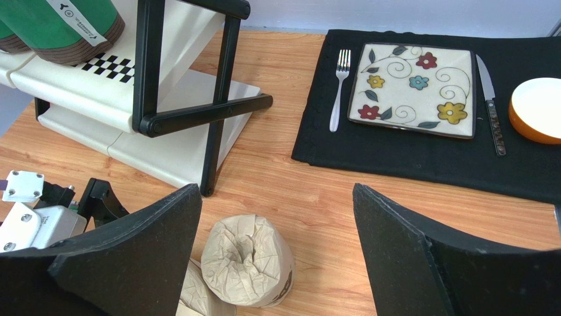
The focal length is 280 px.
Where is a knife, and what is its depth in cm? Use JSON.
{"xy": [484, 73], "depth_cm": 53.5}
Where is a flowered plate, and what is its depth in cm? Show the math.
Pixel: (413, 89)
Endpoints: (355, 78), (474, 95)
Size in pixels = sqrt((474 - 355)^2 + (95 - 78)^2) = 120 px
Actual size ≈ 21.2 cm
Distance from the camera = focal length * actual size / size in pixels = 280 * 21.2 / 120 = 49.5 cm
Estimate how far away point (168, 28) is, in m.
0.383
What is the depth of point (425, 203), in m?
0.443
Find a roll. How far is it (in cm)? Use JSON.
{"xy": [246, 258], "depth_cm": 33.7}
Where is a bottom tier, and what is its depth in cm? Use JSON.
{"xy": [166, 156], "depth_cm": 53.3}
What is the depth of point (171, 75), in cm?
34.4
